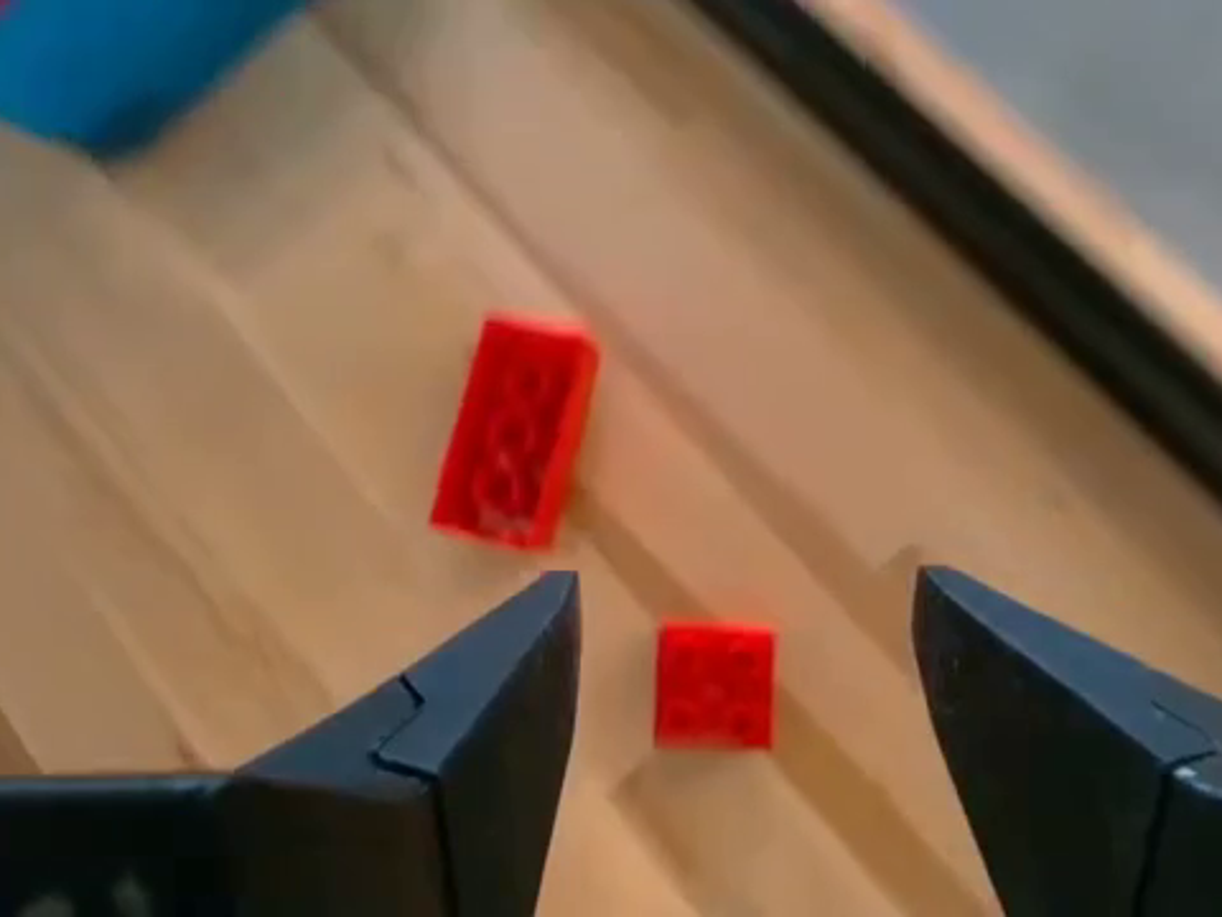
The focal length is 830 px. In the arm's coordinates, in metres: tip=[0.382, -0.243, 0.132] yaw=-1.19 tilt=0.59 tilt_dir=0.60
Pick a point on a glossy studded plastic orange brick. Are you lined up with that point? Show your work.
Glossy studded plastic orange brick: pixel (523, 416)
Spot straight below the gripper: (774, 624)
Gap right in the picture ≈ -0.069 m
Gap up in the picture ≈ 0.058 m
Picture right, in the arm's axes = (cos(yaw), sin(yaw)) = (cos(-1.19), sin(-1.19)) = (0.372, -0.928)
Picture up, in the arm's axes = (-sin(yaw), cos(yaw)) = (0.928, 0.372)
Move = gap right · picture right + gap up · picture up = -0.069 · (0.372, -0.928) + 0.058 · (0.928, 0.372) = (0.028, 0.086) m
Goal = tip + move = (0.382, -0.243) + (0.028, 0.086) = (0.410, -0.157) m
Distance to move = √(0.028² + 0.086²) = 0.090 m
Lined up (within 0.02 m)? 0.090 ≥ 0.02, so no
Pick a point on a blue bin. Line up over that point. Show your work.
Blue bin: pixel (87, 72)
Spot straight below the gripper: (774, 624)
Gap right in the picture ≈ -0.209 m
Gap up in the picture ≈ 0.169 m
Picture right, in the arm's axes = (cos(yaw), sin(yaw)) = (cos(-1.19), sin(-1.19)) = (0.372, -0.928)
Picture up, in the arm's axes = (-sin(yaw), cos(yaw)) = (0.928, 0.372)
Move = gap right · picture right + gap up · picture up = -0.209 · (0.372, -0.928) + 0.169 · (0.928, 0.372) = (0.079, 0.257) m
Goal = tip + move = (0.382, -0.243) + (0.079, 0.257) = (0.461, 0.014) m
Distance to move = √(0.079² + 0.257²) = 0.269 m
Lined up already (within 0.02 m)? 0.269 ≥ 0.02, so no
